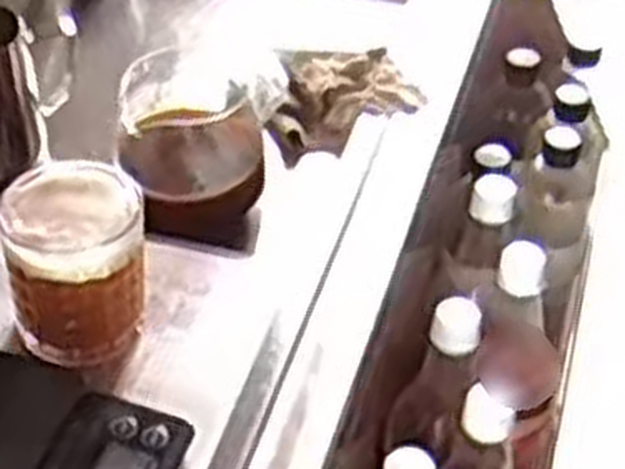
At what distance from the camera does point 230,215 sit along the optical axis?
87.3 cm

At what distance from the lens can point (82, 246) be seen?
724 mm

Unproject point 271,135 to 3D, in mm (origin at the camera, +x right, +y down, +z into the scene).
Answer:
(-30, -72, 953)

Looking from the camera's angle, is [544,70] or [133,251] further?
[544,70]

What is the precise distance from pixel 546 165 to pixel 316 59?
205 mm

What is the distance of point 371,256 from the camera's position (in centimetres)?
85.9

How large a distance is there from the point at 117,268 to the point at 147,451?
105 mm

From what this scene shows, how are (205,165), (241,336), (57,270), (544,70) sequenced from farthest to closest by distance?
(544,70) → (205,165) → (241,336) → (57,270)

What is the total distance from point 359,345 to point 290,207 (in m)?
0.16

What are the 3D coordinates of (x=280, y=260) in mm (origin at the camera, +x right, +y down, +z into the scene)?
(-21, 17, 857)

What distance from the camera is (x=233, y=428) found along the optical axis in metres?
0.74

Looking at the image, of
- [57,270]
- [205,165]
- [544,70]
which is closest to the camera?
[57,270]

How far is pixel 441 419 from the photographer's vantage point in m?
0.91

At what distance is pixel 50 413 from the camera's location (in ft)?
2.37

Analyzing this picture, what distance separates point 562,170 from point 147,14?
39.5 cm

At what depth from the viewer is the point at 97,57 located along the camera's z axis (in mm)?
1111

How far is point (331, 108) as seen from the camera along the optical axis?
0.97 meters

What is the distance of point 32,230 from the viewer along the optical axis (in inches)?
28.72

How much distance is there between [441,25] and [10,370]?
491 mm

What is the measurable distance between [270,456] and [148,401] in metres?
0.08

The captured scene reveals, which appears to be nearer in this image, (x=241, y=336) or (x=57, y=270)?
(x=57, y=270)

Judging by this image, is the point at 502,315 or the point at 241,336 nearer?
the point at 241,336

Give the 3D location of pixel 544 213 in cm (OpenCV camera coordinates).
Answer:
(19.0, -1.7, 109.3)
